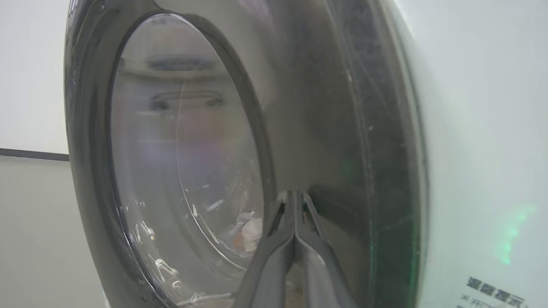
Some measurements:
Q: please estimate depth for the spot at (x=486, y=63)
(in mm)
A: It's 70 millimeters away.
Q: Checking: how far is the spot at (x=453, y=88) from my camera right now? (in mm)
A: About 70 millimeters.
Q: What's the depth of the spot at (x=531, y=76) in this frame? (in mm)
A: 66 millimeters or so.
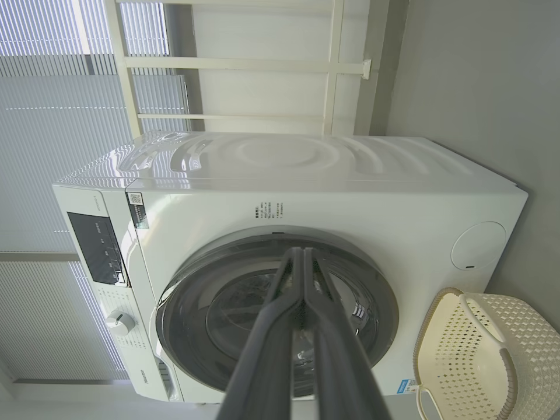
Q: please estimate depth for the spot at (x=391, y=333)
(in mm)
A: It's 549 millimeters away.
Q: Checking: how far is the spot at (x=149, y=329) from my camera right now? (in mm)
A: About 602 millimeters.
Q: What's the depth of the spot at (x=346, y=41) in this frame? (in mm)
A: 1088 millimeters or so.
